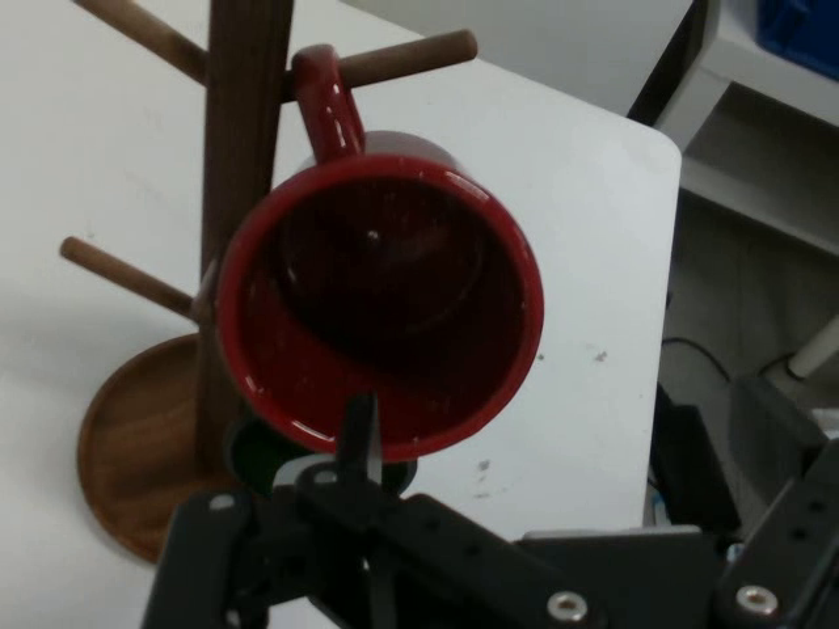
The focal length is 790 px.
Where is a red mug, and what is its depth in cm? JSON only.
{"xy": [380, 274], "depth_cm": 32.6}
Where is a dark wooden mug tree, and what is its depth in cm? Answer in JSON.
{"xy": [161, 413], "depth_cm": 44.1}
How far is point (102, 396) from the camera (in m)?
0.431
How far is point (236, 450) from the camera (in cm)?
36.3
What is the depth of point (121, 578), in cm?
40.2
